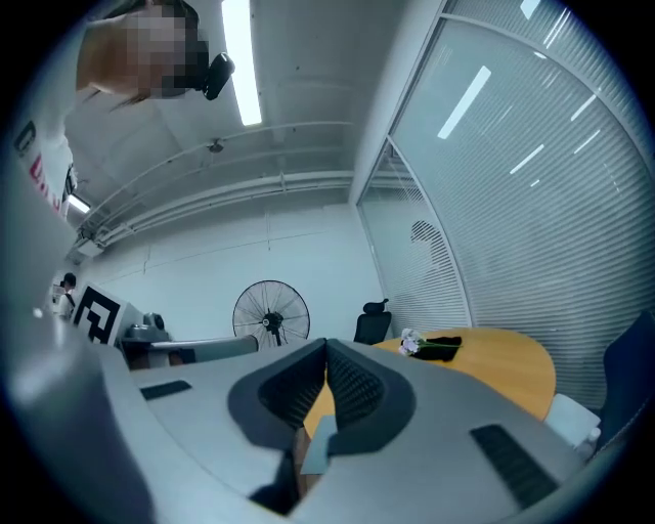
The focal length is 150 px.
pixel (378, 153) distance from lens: 4.5 ft
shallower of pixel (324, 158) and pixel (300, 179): Pixel (300, 179)
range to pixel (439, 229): 3.0 ft
